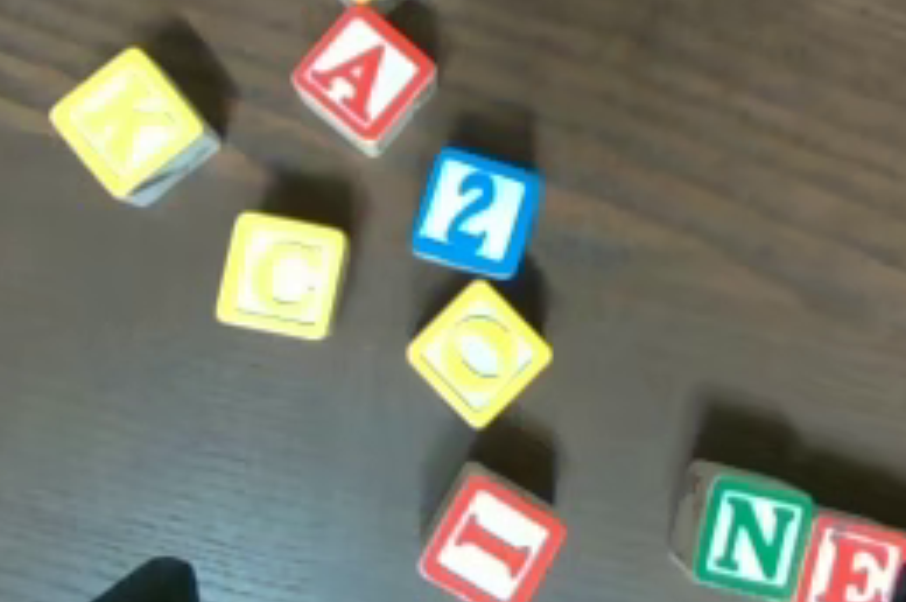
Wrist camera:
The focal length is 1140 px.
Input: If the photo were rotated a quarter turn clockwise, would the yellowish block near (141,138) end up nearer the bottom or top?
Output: top
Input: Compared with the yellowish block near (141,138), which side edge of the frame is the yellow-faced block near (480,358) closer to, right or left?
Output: right
